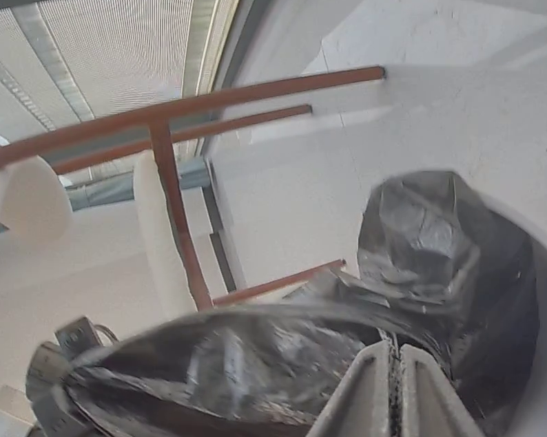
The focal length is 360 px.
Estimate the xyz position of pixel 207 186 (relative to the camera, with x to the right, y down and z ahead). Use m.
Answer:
(-0.534, -0.249, 2.953)

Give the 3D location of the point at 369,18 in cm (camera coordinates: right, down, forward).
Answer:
(15.6, -36.2, 56.9)

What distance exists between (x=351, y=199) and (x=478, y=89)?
1.479ft

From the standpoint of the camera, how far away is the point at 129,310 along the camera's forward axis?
2.830 m

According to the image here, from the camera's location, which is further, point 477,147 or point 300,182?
point 300,182

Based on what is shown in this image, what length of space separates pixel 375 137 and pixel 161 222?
0.414 metres

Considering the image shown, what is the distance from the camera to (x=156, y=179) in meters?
0.513

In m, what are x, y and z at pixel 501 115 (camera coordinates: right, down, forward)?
(0.281, -0.128, 0.373)

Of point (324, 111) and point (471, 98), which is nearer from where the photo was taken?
point (471, 98)

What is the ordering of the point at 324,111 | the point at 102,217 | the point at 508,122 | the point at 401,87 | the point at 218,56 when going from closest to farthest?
the point at 508,122, the point at 401,87, the point at 324,111, the point at 218,56, the point at 102,217

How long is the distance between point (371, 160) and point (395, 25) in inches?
10.74

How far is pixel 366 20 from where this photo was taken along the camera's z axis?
57.9cm

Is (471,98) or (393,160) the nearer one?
(471,98)

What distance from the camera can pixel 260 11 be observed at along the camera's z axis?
3.356 feet

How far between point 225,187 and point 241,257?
48.6cm

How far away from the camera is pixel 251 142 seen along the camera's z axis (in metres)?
1.503

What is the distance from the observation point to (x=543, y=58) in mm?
290

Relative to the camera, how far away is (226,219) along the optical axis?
2.702 meters

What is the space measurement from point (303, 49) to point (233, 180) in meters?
1.274

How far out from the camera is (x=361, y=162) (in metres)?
0.732

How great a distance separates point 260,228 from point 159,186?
1256 mm

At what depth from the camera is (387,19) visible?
20.68 inches

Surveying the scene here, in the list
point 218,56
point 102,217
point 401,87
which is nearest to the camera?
point 401,87
